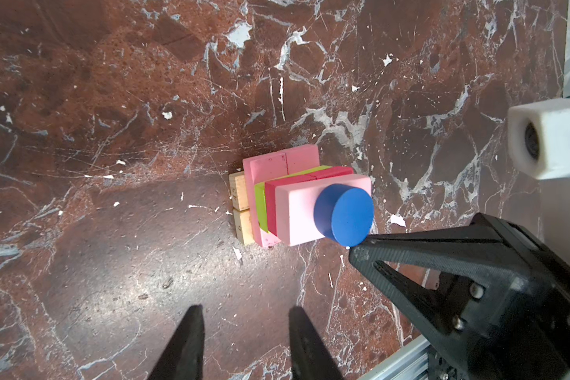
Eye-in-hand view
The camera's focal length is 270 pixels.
Question: Camera distance of the blue disc at pixel x=345, y=212? [centimetres] No need to be exact.
Answer: 14 centimetres

Question: Looking at the picture, what's the actual width of the blue disc at pixel x=345, y=212? [centimetres] No need to be exact.
Answer: 3 centimetres

